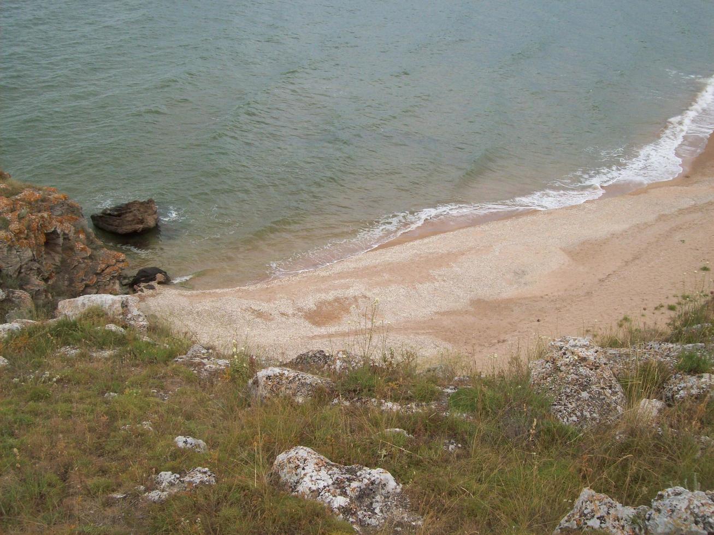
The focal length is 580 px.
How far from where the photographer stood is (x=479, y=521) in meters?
5.12

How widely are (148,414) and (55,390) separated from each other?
1.45 metres

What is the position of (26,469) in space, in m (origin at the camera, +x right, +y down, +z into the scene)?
(-3.23, 1.97, 5.63)

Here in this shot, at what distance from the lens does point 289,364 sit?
29.0ft

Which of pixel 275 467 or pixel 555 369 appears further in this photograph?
pixel 555 369

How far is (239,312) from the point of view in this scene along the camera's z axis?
15.2 m

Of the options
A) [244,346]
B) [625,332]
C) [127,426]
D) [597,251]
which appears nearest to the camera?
[127,426]

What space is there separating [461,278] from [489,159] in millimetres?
10302

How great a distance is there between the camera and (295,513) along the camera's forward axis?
16.4ft

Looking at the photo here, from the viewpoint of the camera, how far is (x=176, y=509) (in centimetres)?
505

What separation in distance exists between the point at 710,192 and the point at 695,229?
476 centimetres

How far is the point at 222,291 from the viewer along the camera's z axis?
16.6 m

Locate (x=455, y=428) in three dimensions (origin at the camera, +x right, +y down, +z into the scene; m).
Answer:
(1.11, 1.82, 6.52)

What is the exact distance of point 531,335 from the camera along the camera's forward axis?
1413cm

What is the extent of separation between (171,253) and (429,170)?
11.6 meters

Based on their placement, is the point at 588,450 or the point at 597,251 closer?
the point at 588,450

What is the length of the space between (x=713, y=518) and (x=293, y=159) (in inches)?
852

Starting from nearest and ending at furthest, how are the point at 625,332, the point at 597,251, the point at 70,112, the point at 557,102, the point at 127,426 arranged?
the point at 127,426, the point at 625,332, the point at 597,251, the point at 70,112, the point at 557,102

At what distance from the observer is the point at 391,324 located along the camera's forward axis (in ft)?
49.6

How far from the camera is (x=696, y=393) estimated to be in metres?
6.87

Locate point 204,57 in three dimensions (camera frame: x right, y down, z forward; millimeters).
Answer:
(-8491, -11691, 32000)

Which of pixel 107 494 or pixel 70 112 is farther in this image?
pixel 70 112

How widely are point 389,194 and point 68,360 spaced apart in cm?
1623
